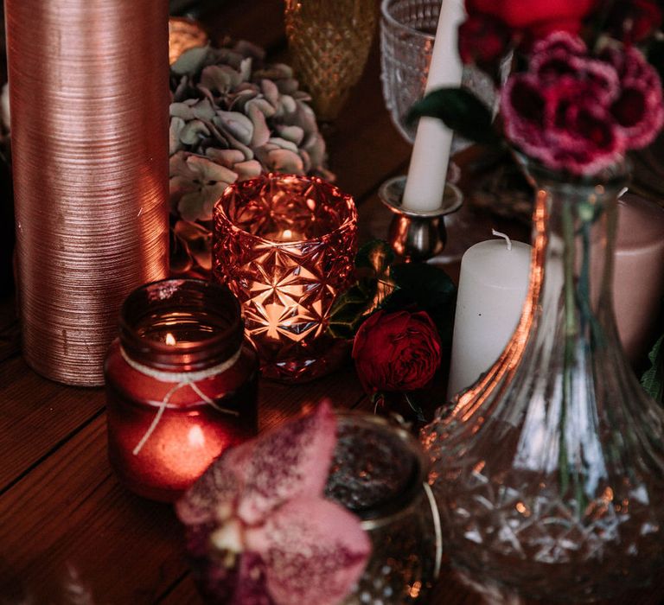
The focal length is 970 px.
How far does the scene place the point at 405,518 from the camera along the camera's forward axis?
0.47 m

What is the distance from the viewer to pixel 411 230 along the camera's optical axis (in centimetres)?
77

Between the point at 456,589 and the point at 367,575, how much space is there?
11 cm

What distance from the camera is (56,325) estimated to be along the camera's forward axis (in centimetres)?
66

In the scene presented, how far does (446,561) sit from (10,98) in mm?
394

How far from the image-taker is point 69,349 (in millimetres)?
669

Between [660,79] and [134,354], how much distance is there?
31 cm

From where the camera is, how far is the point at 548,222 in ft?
1.52

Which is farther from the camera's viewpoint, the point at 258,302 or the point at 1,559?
the point at 258,302

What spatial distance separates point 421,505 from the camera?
0.48 meters

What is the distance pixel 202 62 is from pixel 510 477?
48 cm

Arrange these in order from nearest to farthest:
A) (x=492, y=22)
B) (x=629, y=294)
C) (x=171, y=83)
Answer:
1. (x=492, y=22)
2. (x=629, y=294)
3. (x=171, y=83)

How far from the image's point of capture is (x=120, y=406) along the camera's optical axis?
566mm

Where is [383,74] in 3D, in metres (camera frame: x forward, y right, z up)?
(0.89, 0.05, 0.21)

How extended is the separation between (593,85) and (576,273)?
0.36 feet

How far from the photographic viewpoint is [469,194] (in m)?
0.94

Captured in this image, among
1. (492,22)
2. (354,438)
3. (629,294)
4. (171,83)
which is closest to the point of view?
(492,22)

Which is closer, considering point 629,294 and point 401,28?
point 629,294

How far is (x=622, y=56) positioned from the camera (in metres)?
0.40

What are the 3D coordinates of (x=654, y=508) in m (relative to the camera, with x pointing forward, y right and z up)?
(0.52, 0.17, -0.11)

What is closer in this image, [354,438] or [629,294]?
[354,438]

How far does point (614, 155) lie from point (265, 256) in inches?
11.8

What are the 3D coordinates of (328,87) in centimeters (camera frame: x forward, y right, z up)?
(94, 0, 21)
